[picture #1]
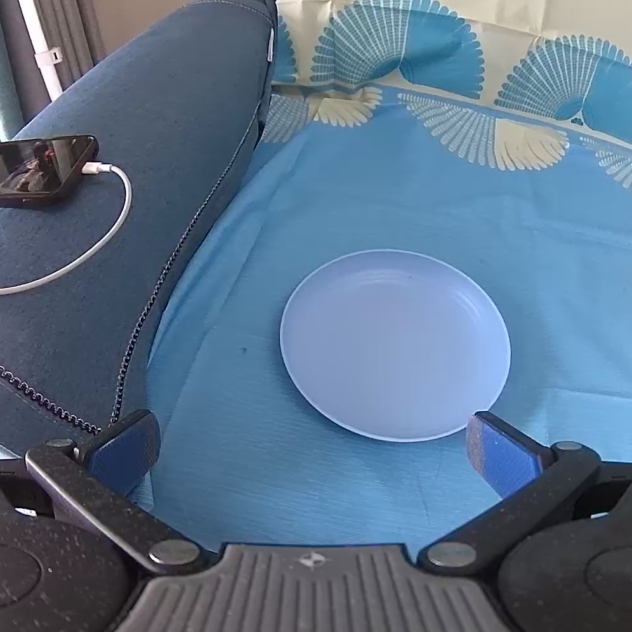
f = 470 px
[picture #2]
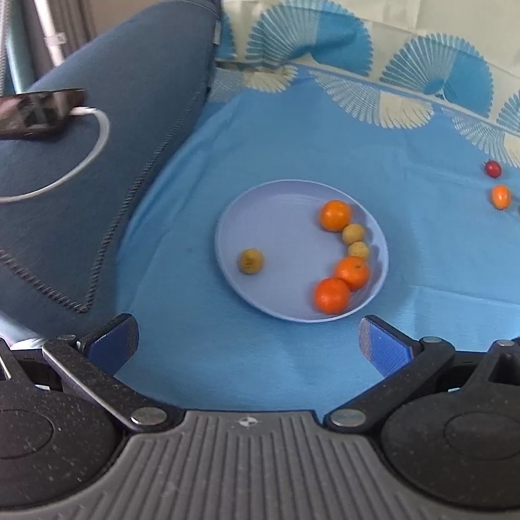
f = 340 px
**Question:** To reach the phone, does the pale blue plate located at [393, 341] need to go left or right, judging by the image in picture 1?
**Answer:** left

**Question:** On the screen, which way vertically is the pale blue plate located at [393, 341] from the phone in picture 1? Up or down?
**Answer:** down

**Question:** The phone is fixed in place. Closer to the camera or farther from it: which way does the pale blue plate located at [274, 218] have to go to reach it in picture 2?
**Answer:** closer

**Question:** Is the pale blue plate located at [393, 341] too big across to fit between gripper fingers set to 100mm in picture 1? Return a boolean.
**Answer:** true

